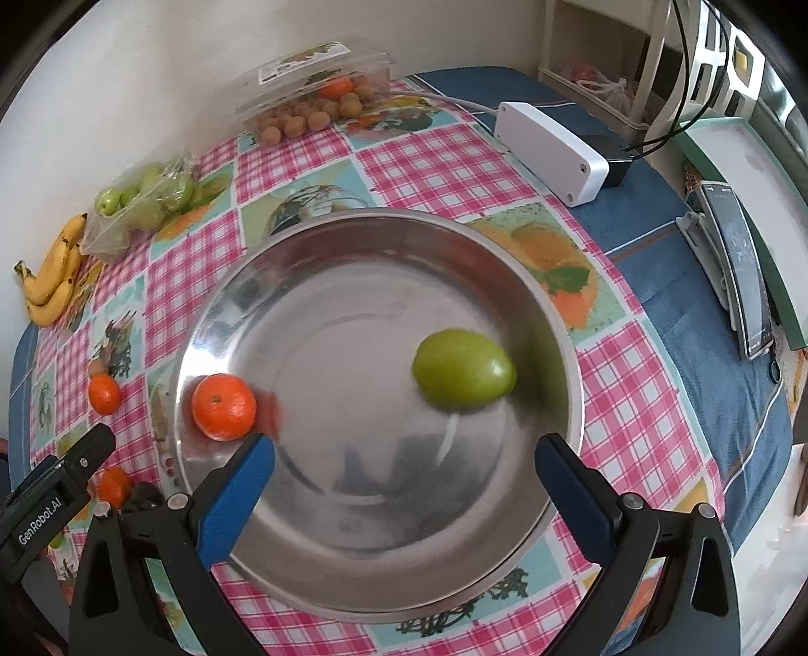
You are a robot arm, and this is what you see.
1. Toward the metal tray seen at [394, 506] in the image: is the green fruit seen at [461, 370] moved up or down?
Down.
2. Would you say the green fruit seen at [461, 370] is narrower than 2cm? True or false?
False.
